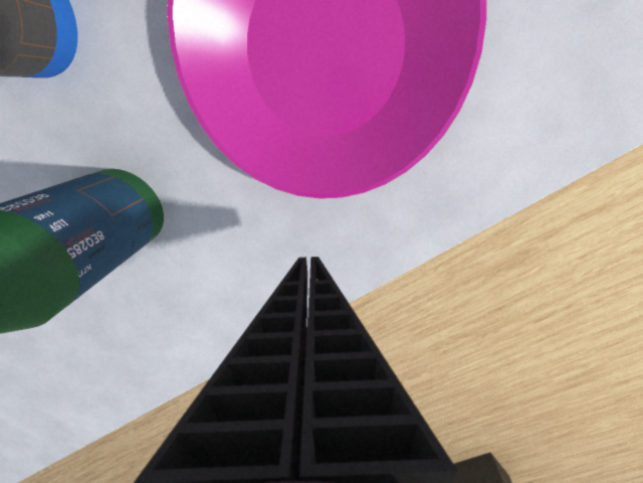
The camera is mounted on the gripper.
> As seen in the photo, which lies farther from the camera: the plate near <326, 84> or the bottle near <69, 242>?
the plate
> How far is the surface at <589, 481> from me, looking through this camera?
1.646 m
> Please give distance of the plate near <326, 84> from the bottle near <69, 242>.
0.162 m
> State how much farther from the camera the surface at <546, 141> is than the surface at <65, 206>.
0.031 m
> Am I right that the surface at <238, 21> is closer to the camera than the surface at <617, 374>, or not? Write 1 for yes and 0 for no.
1
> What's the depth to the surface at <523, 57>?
0.173 m
